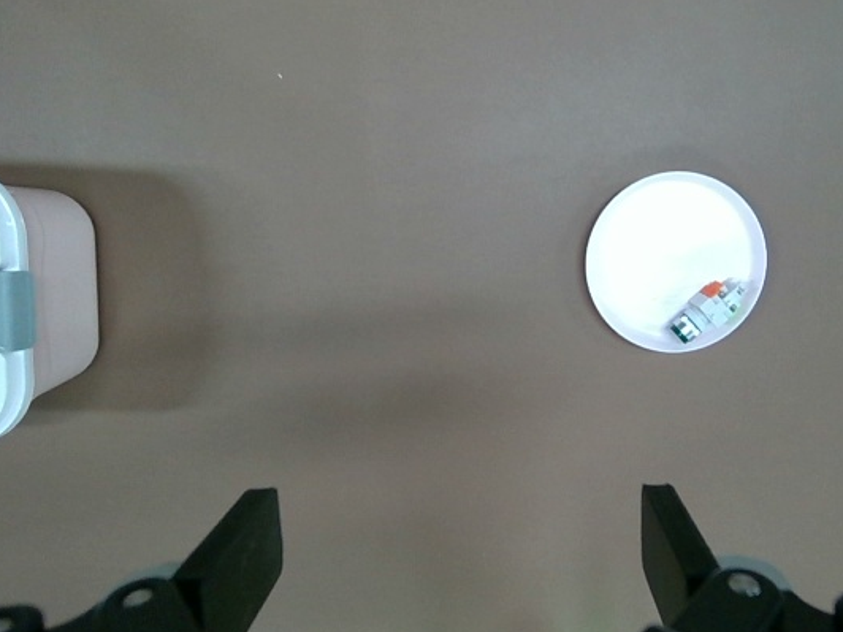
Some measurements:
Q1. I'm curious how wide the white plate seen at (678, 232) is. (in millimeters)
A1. 184

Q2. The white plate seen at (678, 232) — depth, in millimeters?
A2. 631

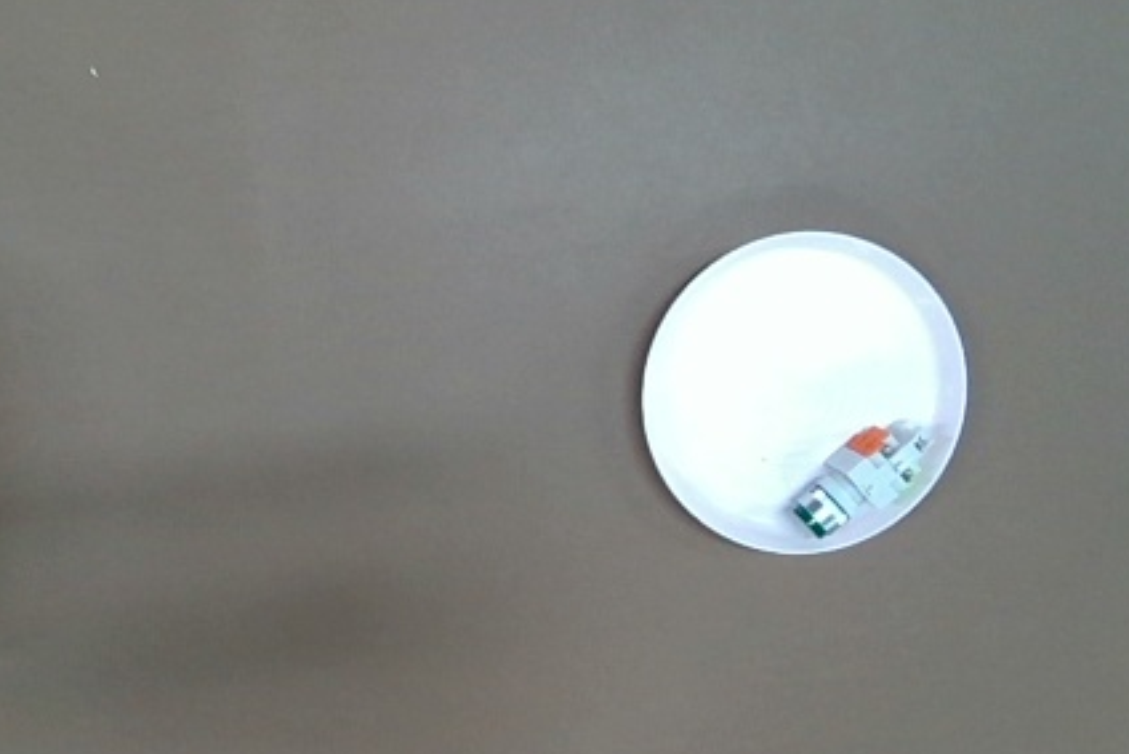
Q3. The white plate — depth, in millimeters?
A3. 594

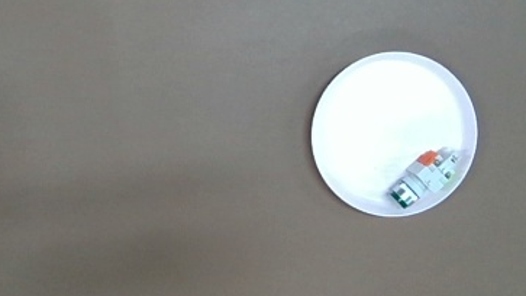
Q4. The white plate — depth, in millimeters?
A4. 634

